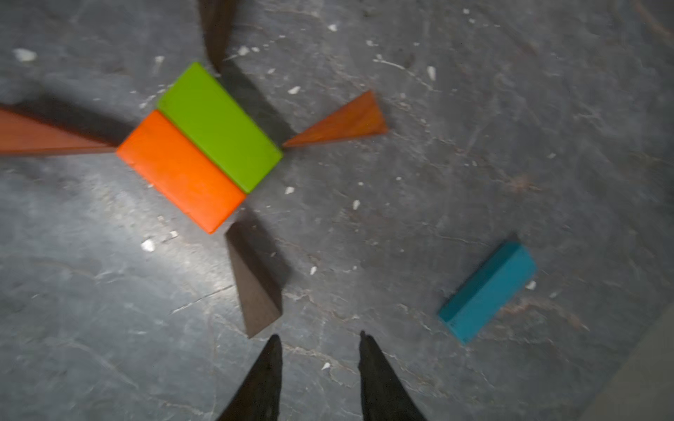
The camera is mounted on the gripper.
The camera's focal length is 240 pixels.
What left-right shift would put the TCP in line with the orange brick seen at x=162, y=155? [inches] Left 3.3 in
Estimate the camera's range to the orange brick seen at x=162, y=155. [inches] 4.7 in
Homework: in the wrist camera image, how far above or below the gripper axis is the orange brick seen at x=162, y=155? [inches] Up 2.3 in
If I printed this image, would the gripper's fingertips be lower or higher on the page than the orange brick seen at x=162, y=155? Lower
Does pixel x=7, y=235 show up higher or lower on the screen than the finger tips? Higher
